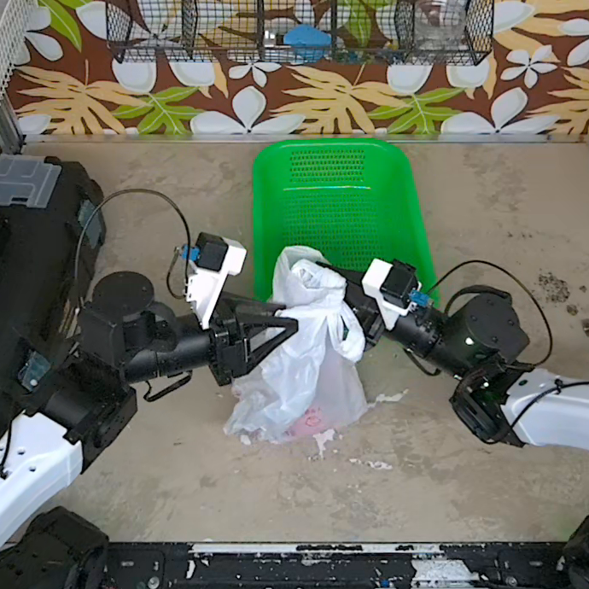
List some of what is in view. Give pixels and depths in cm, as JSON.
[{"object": "blue object in basket", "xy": [304, 40], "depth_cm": 96.4}, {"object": "black base rail", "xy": [133, 580], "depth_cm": 75.6}]
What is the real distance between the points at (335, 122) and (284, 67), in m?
0.175
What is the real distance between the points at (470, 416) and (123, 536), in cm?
46.6
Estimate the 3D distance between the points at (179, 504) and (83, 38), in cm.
76.2
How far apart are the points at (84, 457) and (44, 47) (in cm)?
77.5
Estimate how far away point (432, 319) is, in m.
0.685
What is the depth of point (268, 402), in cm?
70.8
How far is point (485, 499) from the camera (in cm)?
82.6
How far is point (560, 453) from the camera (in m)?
0.858
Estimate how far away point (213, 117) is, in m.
1.234
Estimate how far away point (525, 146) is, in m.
1.240
